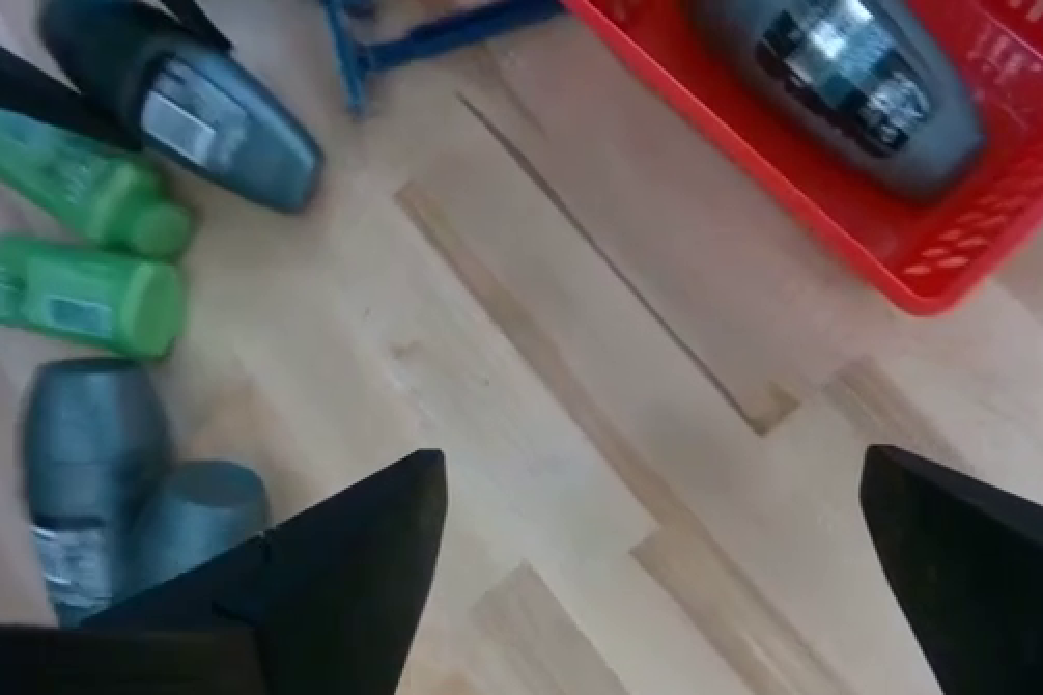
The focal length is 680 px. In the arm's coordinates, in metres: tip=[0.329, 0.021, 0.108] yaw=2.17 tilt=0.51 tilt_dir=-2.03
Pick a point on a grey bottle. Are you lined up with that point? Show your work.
Grey bottle: at (838, 75)
Spot straight below the gripper: (733, 456)
Offset right in the picture: about 0.033 m
Offset up in the picture: about 0.106 m
Picture right, in the arm's axes = (cos(yaw), sin(yaw)) = (cos(2.17), sin(2.17)) = (-0.564, 0.826)
Picture up, in the arm's axes = (-sin(yaw), cos(yaw)) = (-0.826, -0.564)
Move = offset right * picture right + offset up * picture up = 0.033 * (-0.564, 0.826) + 0.106 * (-0.826, -0.564) = (-0.106, -0.033) m
New position = tip + move = (0.329, 0.021) + (-0.106, -0.033) = (0.223, -0.012) m
Distance to move = sqrt((-0.106)^2 + (-0.033)^2) = 0.111 m
Lined up (within 0.02 m)? 0.111 >= 0.02, so no
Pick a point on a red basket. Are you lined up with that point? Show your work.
Red basket: at (1025, 208)
Spot straight below the gripper: (733, 456)
Offset right in the picture: about 0.074 m
Offset up in the picture: about 0.062 m
Picture right, in the arm's axes = (cos(yaw), sin(yaw)) = (cos(2.17), sin(2.17)) = (-0.564, 0.826)
Picture up, in the arm's axes = (-sin(yaw), cos(yaw)) = (-0.826, -0.564)
Move = offset right * picture right + offset up * picture up = 0.074 * (-0.564, 0.826) + 0.062 * (-0.826, -0.564) = (-0.093, 0.026) m
New position = tip + move = (0.329, 0.021) + (-0.093, 0.026) = (0.236, 0.047) m
Distance to move = sqrt((-0.093)^2 + 0.026^2) = 0.097 m
Lined up (within 0.02 m)? 0.097 >= 0.02, so no
